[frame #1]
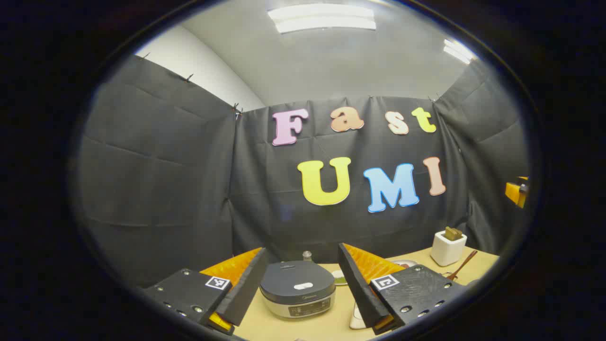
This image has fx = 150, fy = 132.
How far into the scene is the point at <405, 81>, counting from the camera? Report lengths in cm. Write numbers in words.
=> one hundred eighty-three centimetres
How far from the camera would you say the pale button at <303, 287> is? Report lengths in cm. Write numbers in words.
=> thirty centimetres
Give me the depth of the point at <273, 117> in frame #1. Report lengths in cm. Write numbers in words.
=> one hundred twenty-one centimetres
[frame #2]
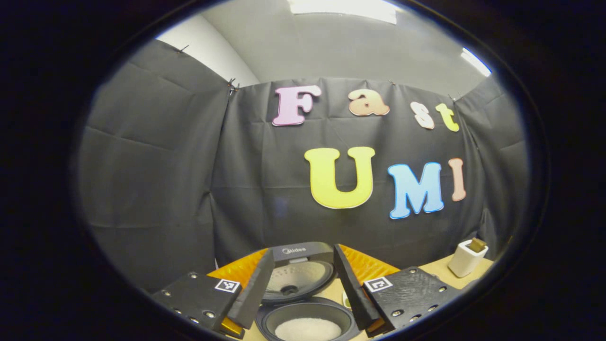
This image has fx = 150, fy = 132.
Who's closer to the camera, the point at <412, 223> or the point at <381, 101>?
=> the point at <412, 223>
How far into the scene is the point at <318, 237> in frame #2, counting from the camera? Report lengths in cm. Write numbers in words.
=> sixty-seven centimetres
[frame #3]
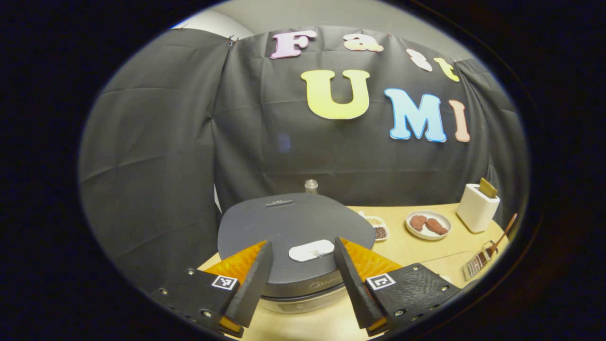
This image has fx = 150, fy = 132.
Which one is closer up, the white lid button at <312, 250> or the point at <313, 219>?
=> the white lid button at <312, 250>
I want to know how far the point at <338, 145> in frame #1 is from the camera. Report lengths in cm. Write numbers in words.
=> one hundred three centimetres
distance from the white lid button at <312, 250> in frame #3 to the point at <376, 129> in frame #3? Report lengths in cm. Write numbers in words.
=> sixty-nine centimetres
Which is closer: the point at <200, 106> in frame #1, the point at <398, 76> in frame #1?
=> the point at <200, 106> in frame #1
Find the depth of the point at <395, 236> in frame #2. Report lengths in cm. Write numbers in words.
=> sixty-one centimetres
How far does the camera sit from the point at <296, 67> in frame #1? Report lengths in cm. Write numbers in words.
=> two hundred three centimetres
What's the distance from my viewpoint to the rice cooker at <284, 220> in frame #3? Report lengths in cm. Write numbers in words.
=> twenty-two centimetres
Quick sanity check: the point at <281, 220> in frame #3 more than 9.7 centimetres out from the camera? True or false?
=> true
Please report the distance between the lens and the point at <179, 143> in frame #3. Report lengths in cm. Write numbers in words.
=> fifty-five centimetres
